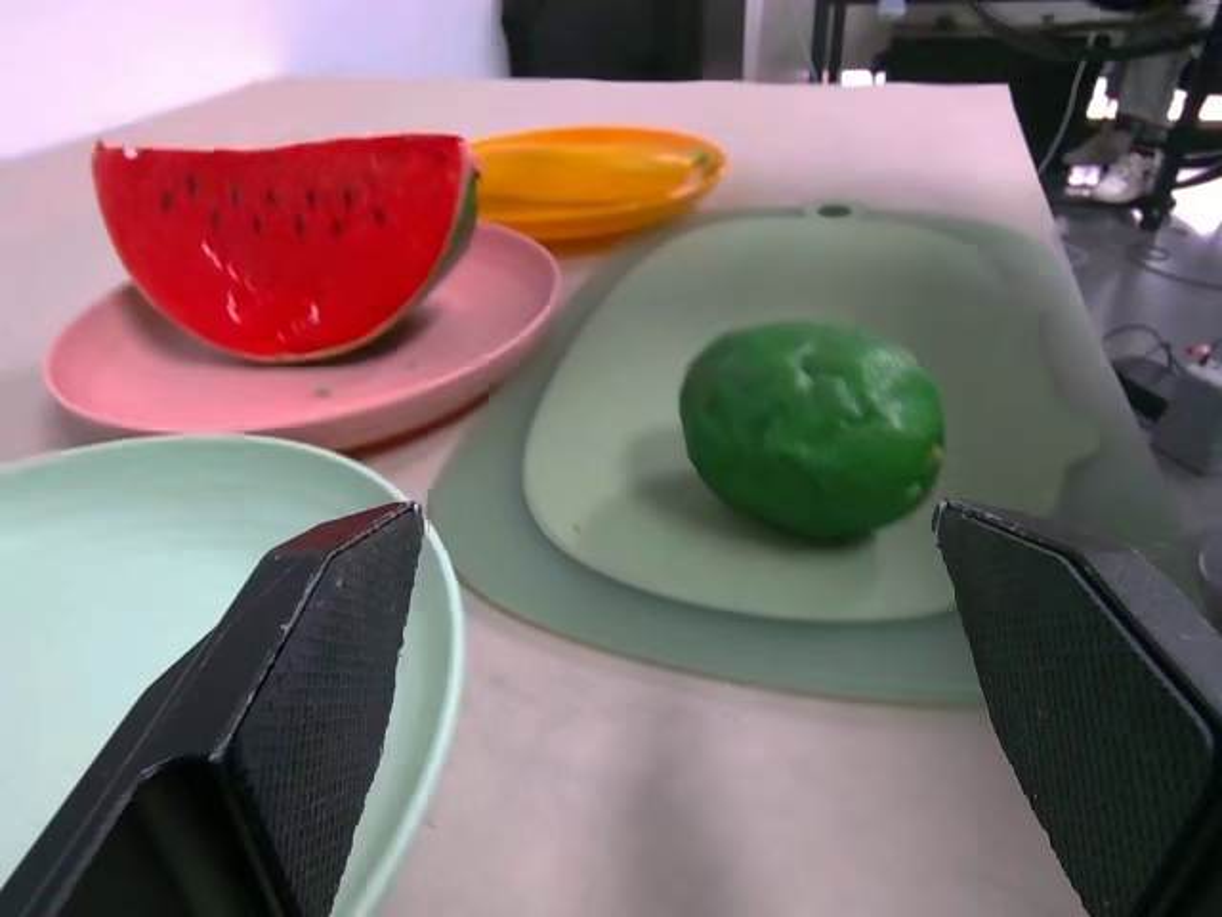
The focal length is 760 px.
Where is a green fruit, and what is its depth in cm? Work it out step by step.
Location: (812, 421)
Edges: (680, 405), (940, 457)
Apparent size = sqrt((940 - 680)^2 + (457 - 405)^2) = 265 px
Real size: about 6.4 cm
Depth = focal length * real size / apparent size = 760 * 6.4 / 265 = 18.4 cm
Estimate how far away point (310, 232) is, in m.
0.282
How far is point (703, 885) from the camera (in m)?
0.136
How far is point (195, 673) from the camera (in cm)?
6.3
